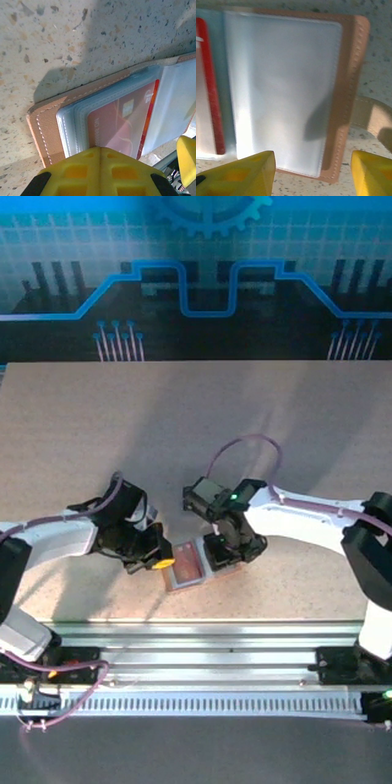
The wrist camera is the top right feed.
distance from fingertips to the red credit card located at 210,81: 7 centimetres
